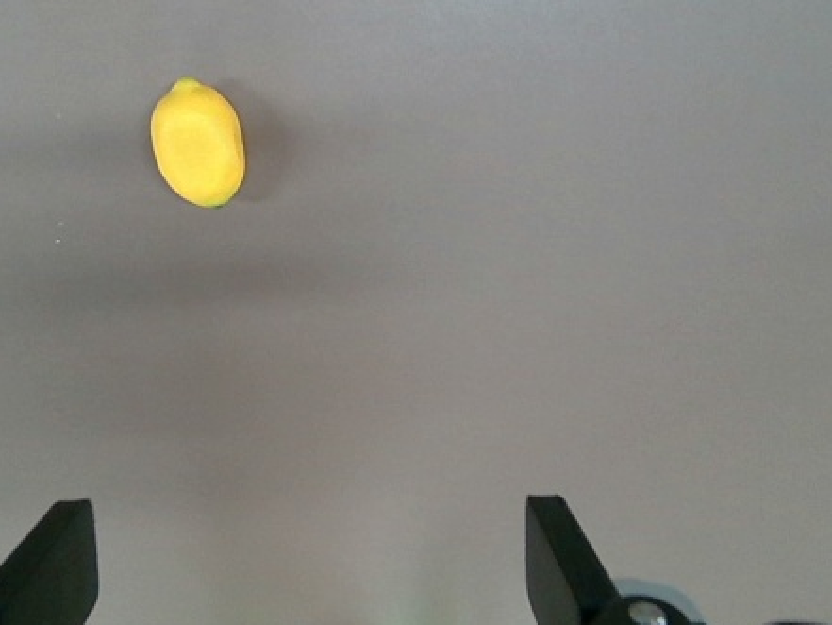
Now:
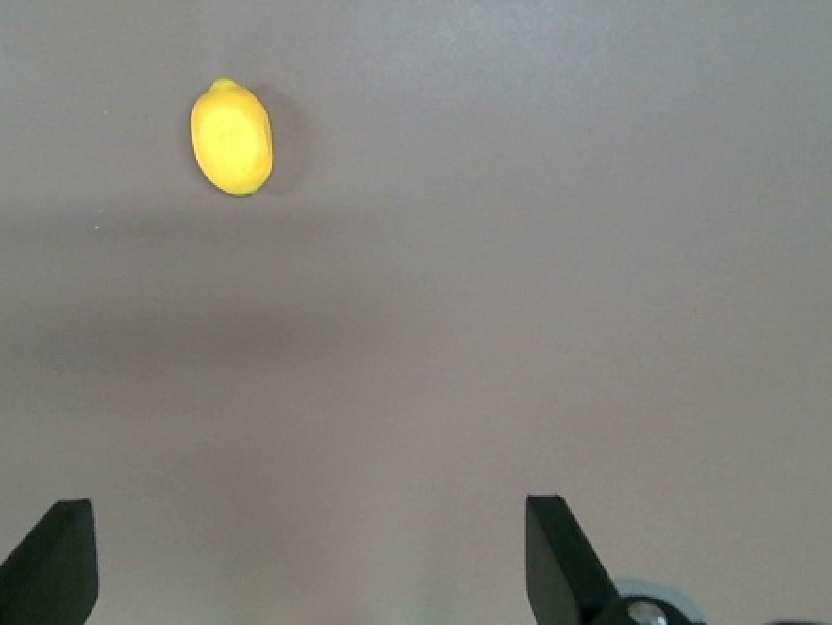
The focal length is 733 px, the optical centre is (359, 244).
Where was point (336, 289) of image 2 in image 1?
[321, 299]
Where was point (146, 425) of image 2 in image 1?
[125, 443]
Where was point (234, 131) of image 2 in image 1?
[199, 139]
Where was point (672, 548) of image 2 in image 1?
[679, 550]
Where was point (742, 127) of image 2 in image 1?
[763, 113]
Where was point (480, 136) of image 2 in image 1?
[473, 131]
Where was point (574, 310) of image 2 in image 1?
[577, 314]
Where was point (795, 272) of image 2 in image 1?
[816, 268]
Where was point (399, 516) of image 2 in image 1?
[394, 526]
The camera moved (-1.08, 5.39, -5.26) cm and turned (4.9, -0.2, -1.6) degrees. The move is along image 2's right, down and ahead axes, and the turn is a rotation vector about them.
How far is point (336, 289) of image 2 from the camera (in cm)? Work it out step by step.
In image 1: (321, 299)
Lens distortion: small
Corrected for the turn = (321, 299) rotated by (-4.9, 0.2, 1.6) degrees = (321, 362)
Disparity in y = 362 - 289 = 73 px
Pixels from centre = 362 - 244 = 118 px
Depth = (focal length * move down - pixels from centre * move ahead) / disparity = (733 * 5.39 - 118 * (-5.26)) / 73 = (3950.87 - (-620.68)) / 73 = 4571.55 / 73 = 62.6 cm
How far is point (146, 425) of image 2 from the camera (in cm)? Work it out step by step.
In image 1: (125, 443)
Lens distortion: small
Corrected for the turn = (125, 443) rotated by (-4.9, 0.2, 1.6) degrees = (115, 505)
Disparity in y = 505 - 425 = 80 px
Pixels from centre = 505 - 244 = 261 px
Depth = (focal length * move down - pixels from centre * move ahead) / disparity = (733 * 5.39 - 261 * (-5.26)) / 80 = (3950.87 - (-1372.86)) / 80 = 5323.73 / 80 = 66.5 cm
